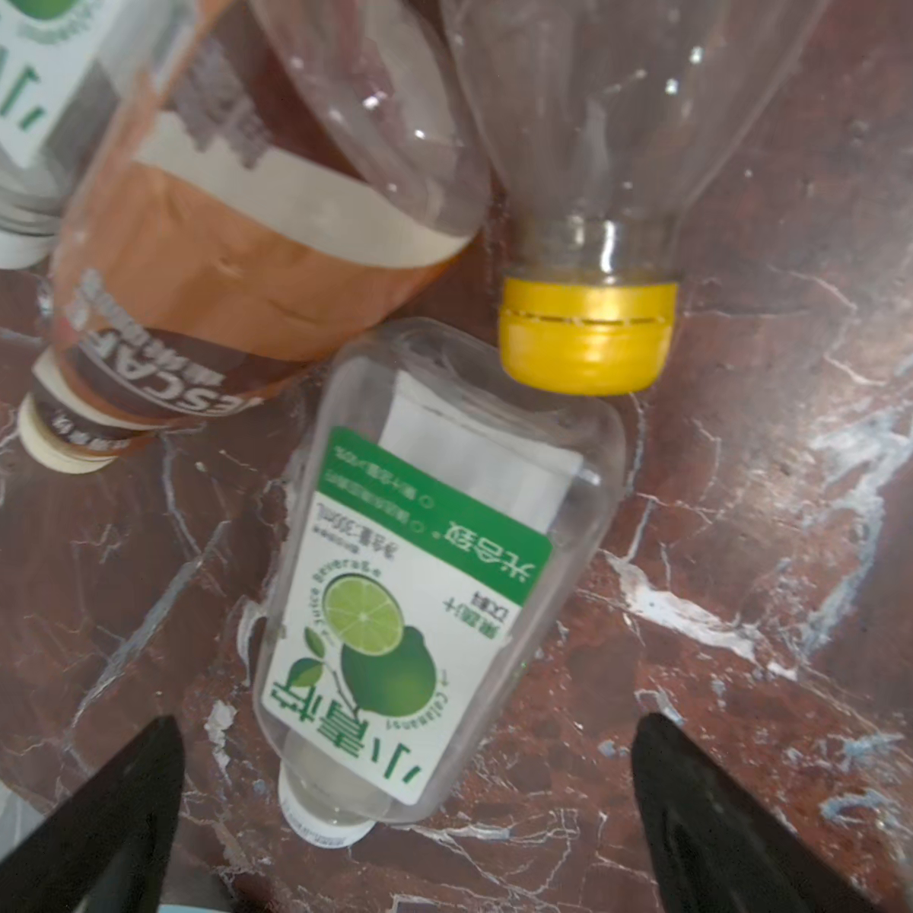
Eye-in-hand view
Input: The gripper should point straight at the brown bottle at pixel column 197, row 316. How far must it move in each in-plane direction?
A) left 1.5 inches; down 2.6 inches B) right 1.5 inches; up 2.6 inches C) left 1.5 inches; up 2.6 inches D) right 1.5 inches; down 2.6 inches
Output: C) left 1.5 inches; up 2.6 inches
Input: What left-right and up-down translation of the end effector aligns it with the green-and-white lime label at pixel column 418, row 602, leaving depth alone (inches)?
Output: Right 0.1 inches; up 0.3 inches
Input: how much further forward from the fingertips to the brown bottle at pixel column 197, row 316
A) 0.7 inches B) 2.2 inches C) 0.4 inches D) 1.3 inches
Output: D) 1.3 inches
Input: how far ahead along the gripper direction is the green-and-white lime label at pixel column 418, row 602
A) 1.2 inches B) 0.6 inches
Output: A) 1.2 inches
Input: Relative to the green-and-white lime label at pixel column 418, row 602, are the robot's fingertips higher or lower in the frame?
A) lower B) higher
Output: A) lower
